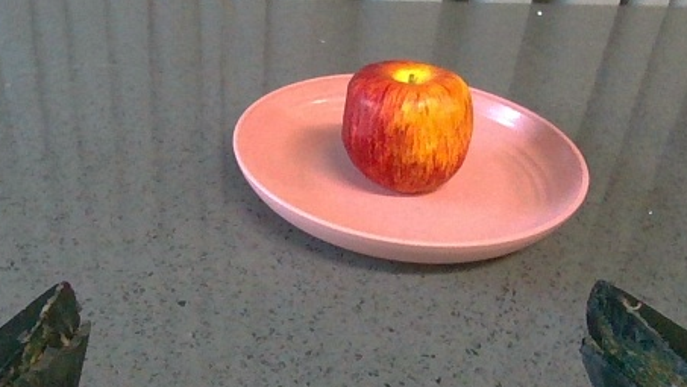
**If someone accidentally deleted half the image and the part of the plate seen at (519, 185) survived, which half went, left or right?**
Left

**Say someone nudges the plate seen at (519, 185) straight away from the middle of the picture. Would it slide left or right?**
Right

